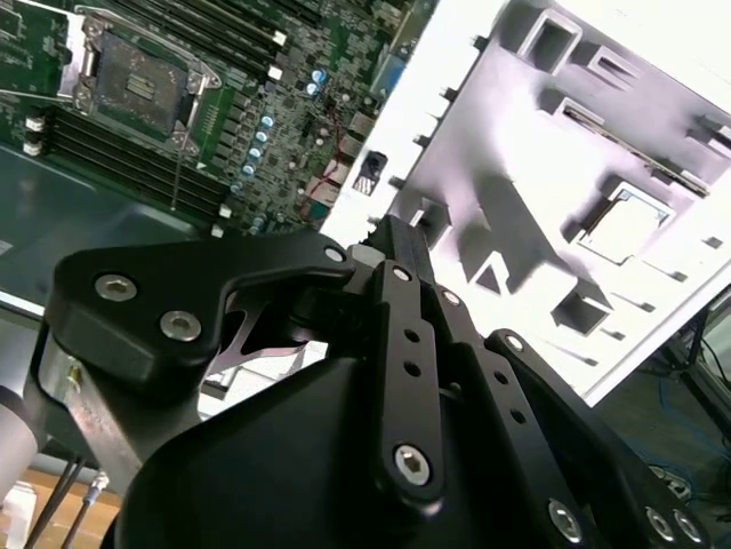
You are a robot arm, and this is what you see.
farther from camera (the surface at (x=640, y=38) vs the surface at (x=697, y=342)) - the surface at (x=697, y=342)
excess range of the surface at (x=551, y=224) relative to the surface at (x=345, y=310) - 27.0 centimetres
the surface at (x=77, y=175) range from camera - 36.2 centimetres
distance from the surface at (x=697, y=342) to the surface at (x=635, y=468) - 131.6 centimetres
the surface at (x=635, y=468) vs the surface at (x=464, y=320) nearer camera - the surface at (x=635, y=468)
